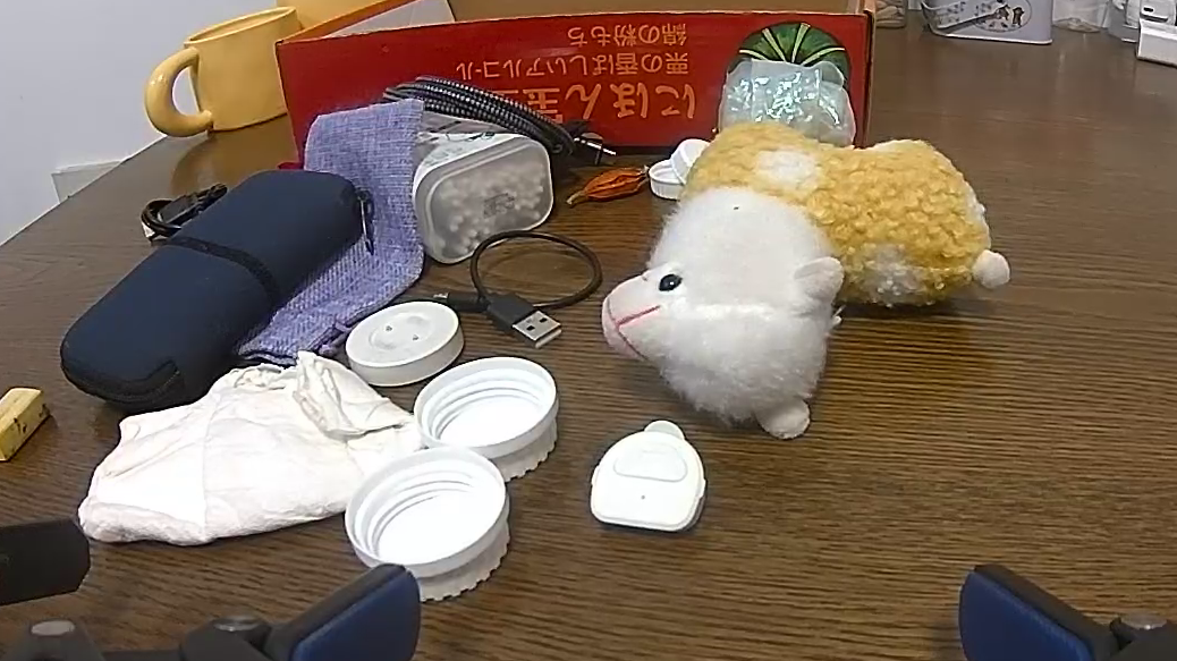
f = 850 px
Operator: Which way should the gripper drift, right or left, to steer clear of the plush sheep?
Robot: Left
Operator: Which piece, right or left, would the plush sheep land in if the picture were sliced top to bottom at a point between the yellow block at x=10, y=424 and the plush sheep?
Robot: Right
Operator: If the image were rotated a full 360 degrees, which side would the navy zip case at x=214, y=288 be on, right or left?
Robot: Left
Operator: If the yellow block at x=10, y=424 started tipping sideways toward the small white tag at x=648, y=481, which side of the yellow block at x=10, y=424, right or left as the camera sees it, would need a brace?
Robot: Right
